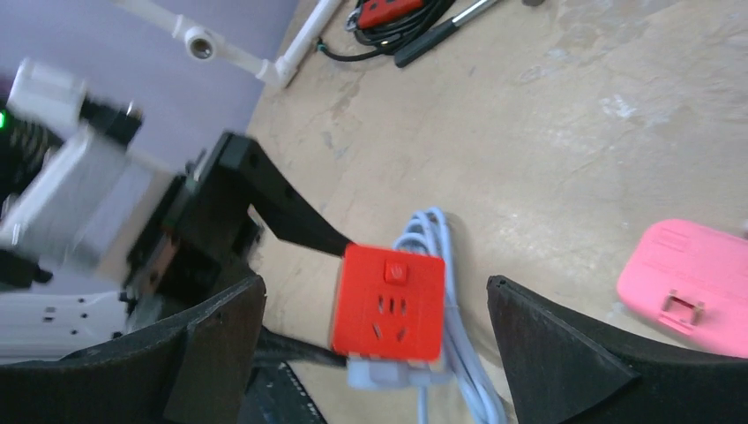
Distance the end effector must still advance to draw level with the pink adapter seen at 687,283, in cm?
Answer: around 2.6 cm
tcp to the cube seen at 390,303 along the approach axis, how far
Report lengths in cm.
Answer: around 2.8 cm
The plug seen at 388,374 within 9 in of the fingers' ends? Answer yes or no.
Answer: yes
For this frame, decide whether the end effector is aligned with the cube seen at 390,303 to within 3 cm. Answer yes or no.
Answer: no
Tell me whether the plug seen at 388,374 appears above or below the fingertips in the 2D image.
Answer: below
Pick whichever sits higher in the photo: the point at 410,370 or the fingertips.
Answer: the fingertips
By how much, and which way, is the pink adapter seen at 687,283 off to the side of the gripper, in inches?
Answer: 6.3 in right
